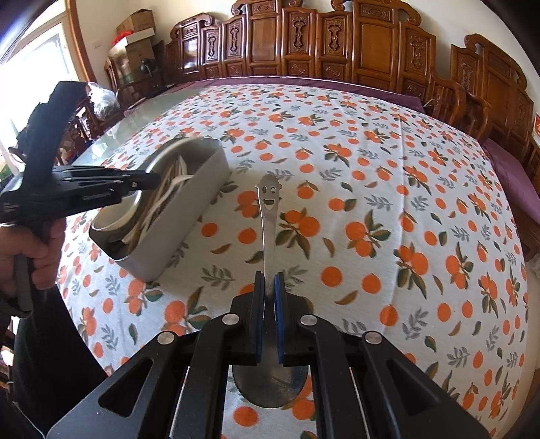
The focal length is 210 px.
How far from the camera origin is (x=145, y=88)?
50.41 inches

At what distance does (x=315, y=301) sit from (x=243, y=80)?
4.346ft

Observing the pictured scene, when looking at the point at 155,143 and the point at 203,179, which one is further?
the point at 155,143

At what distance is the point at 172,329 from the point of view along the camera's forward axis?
174 millimetres

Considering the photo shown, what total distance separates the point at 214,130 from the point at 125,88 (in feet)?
5.324

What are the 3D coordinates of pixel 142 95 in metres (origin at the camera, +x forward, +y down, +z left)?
(1.293, -1.153, 1.102)

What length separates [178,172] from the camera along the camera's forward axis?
0.299m

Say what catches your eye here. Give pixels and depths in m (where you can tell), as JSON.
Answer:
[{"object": "table", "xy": [421, 202], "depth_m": 0.232}, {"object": "metal spoon", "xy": [268, 229]}]

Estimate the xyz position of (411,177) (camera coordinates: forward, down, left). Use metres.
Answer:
(0.262, -0.079, -0.223)

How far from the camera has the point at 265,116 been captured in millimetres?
415

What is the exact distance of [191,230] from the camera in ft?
0.805

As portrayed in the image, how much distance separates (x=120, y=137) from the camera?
20.62 inches

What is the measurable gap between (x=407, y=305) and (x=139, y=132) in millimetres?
731

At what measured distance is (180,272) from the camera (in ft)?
0.697

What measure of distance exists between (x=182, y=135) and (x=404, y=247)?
18.79 inches

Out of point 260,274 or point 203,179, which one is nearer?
point 260,274

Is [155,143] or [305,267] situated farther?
[155,143]

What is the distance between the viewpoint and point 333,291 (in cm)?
18.4
